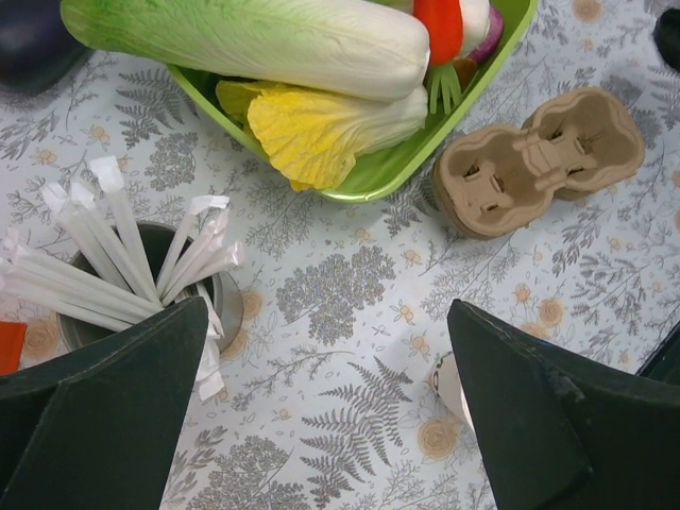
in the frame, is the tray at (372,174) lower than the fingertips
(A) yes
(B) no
B
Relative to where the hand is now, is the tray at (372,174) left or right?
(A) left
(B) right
B
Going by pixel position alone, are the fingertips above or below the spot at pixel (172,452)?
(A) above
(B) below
A
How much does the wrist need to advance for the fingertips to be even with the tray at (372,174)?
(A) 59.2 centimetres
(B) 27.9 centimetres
B
